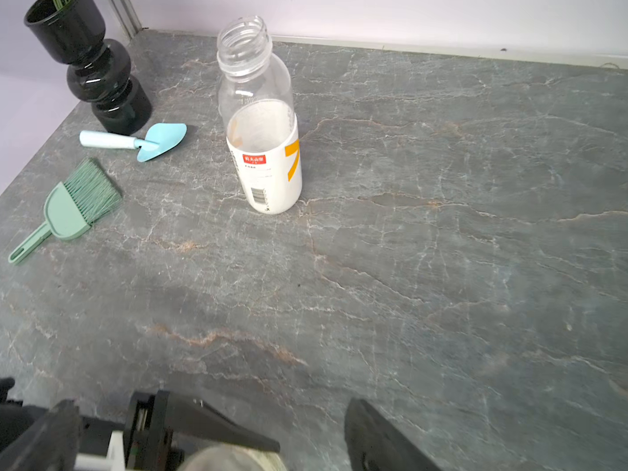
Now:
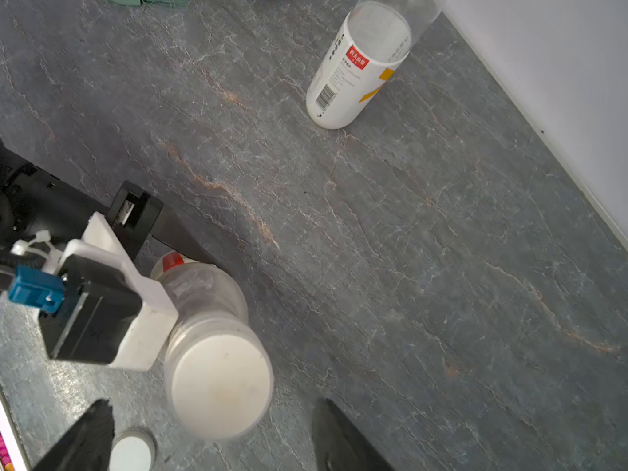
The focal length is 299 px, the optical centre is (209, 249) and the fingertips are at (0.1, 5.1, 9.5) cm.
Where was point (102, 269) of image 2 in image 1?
out of view
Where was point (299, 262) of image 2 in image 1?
[337, 366]
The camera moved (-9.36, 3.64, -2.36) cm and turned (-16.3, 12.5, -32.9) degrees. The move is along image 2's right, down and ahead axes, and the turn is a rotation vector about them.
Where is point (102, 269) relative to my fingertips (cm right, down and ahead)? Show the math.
In image 1: out of view, so can't triangulate
Depth by eye ~ 12.6 cm
Right of the camera = (x - centre x) * depth / focal length = (102 - 209) * 12.6 / 299 = -4.5 cm
Down from the camera = (y - centre y) * depth / focal length = (269 - 249) * 12.6 / 299 = 0.8 cm
From the fingertips = (right, down, depth) - fingertips = (-4.5, 0.8, 12.6) - (0.1, 5.1, 9.5) = (-4.6, -4.3, 3.1) cm
Would closing now pinch that exact spot? no
